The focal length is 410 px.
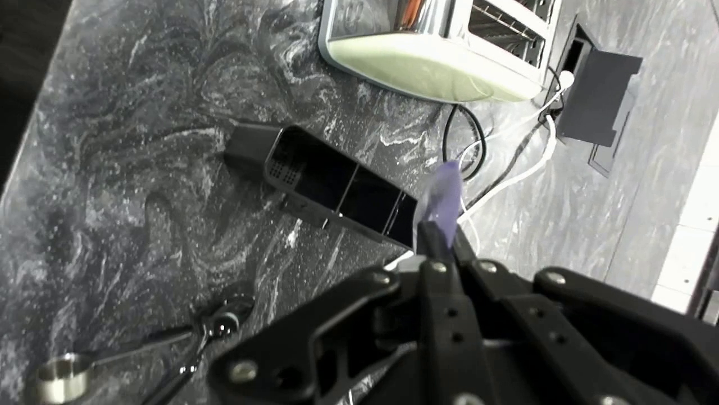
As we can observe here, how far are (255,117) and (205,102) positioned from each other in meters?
0.059

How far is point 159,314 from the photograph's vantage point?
464 millimetres

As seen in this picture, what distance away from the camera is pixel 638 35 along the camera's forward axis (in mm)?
1035

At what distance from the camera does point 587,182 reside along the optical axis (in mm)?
1054

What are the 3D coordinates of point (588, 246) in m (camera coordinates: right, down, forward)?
(0.633, 0.119, 1.153)

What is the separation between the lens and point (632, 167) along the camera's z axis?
1.217 meters

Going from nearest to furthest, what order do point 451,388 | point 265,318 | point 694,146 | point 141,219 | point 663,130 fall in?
point 451,388 < point 141,219 < point 265,318 < point 663,130 < point 694,146

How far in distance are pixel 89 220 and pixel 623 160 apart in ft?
4.155

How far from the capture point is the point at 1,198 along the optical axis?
0.353m

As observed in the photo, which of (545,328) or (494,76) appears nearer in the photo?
(545,328)

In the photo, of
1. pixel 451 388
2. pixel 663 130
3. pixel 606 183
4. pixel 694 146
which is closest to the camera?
pixel 451 388

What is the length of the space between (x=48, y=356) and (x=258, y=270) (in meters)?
0.223

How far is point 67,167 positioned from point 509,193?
735 mm

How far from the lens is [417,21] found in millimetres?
398

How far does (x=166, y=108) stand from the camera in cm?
41.4

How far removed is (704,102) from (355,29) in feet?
5.300

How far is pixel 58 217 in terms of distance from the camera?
0.383 metres

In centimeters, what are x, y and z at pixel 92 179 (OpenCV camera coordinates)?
(-25.6, -2.3, 39.2)

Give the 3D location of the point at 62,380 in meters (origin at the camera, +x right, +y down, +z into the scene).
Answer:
(-0.299, 0.176, 0.411)

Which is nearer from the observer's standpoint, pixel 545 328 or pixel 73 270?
pixel 545 328

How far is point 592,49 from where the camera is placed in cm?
91.2

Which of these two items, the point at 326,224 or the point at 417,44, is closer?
the point at 417,44

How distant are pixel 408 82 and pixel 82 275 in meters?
0.423
